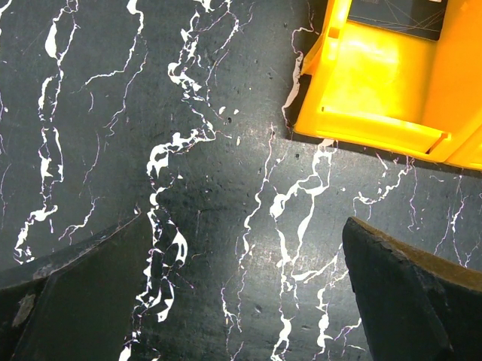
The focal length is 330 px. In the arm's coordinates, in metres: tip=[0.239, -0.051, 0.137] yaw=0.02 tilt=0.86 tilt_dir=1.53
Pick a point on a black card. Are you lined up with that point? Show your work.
Black card: pixel (409, 16)
Where the gripper would land, going straight down: (236, 201)
Error right in the image ≈ 0.144 m
Error up in the image ≈ 0.155 m
Image right, in the arm's axes = (cos(yaw), sin(yaw)) = (cos(0.02), sin(0.02)) = (1.000, 0.020)
Image up, in the arm's axes = (-sin(yaw), cos(yaw)) = (-0.020, 1.000)
Move = error right · image right + error up · image up = 0.144 · (1.000, 0.020) + 0.155 · (-0.020, 1.000) = (0.141, 0.158) m
Target = tip + move = (0.239, -0.051) + (0.141, 0.158) = (0.380, 0.107) m
Distance to move = √(0.141² + 0.158²) = 0.212 m
Lined up (within 0.02 m)? 0.212 ≥ 0.02, so no
